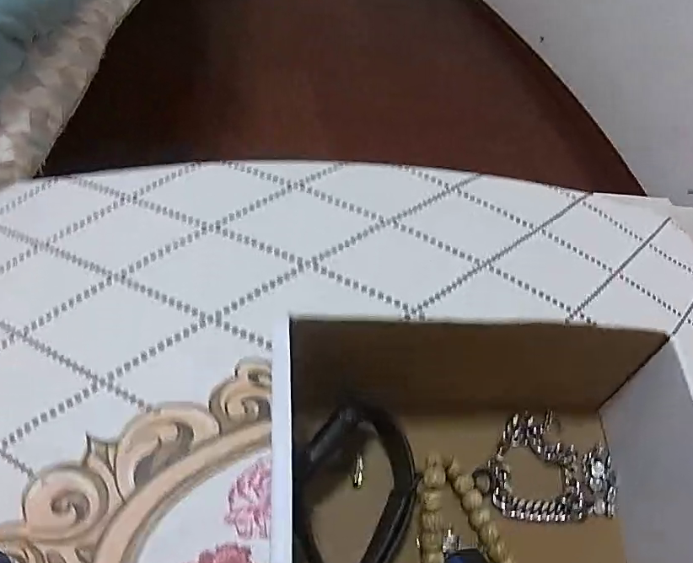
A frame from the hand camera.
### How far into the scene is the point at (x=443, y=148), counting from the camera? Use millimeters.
1182

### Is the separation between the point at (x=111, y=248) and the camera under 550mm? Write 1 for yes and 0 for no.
1

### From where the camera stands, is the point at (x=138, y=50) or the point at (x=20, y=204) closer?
point at (x=20, y=204)

